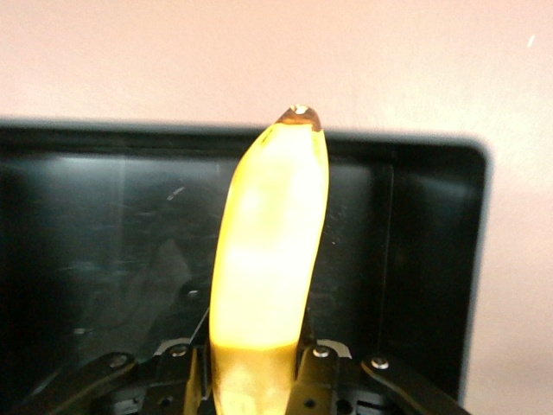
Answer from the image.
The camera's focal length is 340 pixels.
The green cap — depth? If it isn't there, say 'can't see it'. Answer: can't see it
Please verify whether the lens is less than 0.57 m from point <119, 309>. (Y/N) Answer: Y
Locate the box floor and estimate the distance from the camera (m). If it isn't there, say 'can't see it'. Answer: <104, 242>, 0.252 m
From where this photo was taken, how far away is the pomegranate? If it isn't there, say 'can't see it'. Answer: can't see it
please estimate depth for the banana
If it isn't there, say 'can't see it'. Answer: 0.109 m
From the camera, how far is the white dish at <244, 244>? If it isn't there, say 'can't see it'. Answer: can't see it
